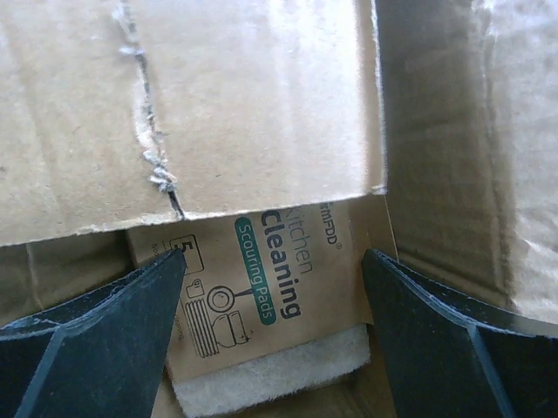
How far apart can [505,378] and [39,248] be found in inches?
5.40

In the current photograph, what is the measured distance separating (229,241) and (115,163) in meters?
0.069

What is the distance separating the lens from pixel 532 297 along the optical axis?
0.326ft

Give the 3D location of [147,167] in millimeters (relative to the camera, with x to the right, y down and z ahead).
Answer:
(-33, -11, 88)

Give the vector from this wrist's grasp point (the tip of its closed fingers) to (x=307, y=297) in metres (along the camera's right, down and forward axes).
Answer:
(0.016, 0.019, 0.007)

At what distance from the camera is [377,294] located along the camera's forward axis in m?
0.129

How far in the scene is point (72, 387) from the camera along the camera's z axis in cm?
6.9

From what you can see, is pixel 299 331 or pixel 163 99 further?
pixel 299 331

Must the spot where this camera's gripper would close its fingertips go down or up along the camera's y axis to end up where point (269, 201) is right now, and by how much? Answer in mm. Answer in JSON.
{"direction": "up", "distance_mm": 23}

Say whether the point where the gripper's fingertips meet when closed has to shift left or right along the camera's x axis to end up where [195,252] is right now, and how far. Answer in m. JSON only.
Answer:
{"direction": "left", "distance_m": 0.033}

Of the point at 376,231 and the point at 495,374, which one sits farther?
the point at 376,231

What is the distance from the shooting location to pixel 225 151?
0.090m

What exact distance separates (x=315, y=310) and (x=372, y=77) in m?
0.105

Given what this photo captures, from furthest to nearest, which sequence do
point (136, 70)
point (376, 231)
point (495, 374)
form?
1. point (376, 231)
2. point (136, 70)
3. point (495, 374)

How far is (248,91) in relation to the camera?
0.089m

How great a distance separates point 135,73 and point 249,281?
9.7 centimetres

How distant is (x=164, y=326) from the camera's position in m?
0.123

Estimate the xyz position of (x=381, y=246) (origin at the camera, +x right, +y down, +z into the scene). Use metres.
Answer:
(0.045, 0.016, 0.147)

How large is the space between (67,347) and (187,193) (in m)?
0.043

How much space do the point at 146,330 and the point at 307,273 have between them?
7.3cm

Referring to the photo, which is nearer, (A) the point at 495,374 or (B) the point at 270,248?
(A) the point at 495,374

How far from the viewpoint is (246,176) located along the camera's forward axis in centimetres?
9.2

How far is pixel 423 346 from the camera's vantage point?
0.293 feet

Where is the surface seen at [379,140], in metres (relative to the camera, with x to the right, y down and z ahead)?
(0.029, -0.020, 0.098)

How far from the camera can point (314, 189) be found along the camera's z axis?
0.096 metres

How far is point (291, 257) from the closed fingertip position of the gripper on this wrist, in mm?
9

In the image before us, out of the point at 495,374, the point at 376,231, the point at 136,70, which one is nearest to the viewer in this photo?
the point at 495,374
